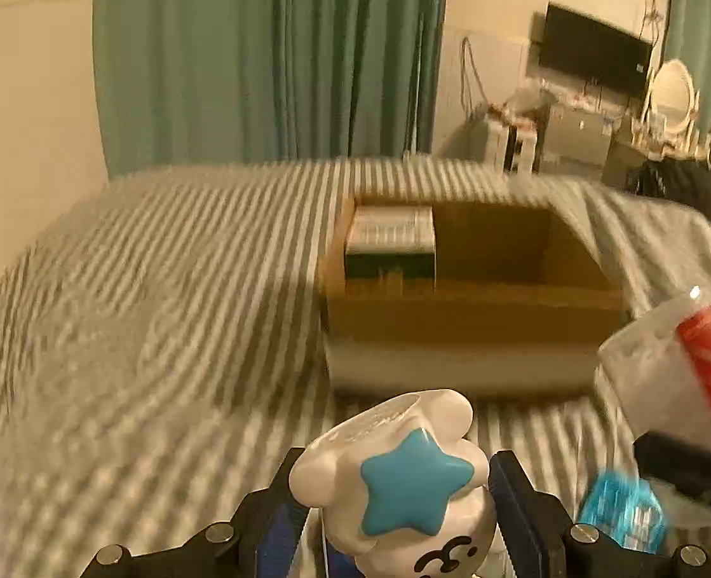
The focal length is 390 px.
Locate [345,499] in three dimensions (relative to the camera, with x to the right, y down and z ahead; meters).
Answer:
(-0.003, 0.041, 0.070)

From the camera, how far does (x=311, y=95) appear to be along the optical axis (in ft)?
6.77

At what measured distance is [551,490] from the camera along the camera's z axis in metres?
0.21

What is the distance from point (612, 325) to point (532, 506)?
214mm

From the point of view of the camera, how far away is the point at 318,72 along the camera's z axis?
78.52 inches

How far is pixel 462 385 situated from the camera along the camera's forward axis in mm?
262

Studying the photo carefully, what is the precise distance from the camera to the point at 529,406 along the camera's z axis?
0.27 meters

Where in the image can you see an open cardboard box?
[473,287]

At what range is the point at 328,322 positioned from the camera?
0.806ft

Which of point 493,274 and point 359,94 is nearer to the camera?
point 493,274

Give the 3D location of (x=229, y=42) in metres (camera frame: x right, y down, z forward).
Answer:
(-0.532, -1.018, 1.307)

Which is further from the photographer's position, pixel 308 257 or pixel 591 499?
pixel 308 257

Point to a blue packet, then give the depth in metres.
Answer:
(622,509), 0.182 metres

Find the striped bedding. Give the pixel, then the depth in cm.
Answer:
(130,318), 38.6 cm

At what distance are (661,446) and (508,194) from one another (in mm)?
566

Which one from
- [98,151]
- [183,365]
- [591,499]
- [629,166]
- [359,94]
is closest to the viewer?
[591,499]

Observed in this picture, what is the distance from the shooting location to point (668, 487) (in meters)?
0.10

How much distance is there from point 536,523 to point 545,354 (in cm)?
20.4

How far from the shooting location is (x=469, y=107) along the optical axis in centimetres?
198.2

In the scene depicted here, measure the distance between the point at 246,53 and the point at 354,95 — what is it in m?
0.77
